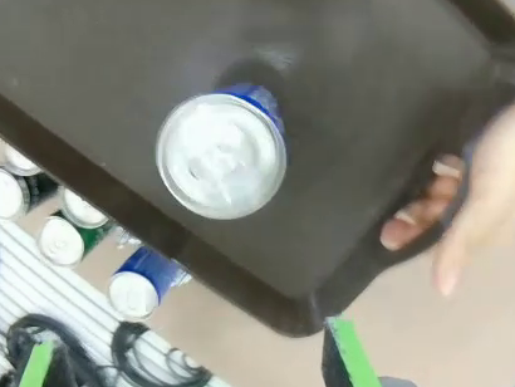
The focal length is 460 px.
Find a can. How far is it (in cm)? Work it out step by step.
Location: (140, 284)
Endpoints: (123, 264), (161, 299)
Size in the image = √((161 - 123)² + (299 - 264)²) = 52 px
True size ≈ 4.7 cm
Distance from the camera = focal length × true size / size in the image = 460 × 4.7 / 52 = 41.6 cm
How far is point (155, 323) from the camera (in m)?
0.584
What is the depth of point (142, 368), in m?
0.785
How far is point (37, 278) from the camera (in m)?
0.767
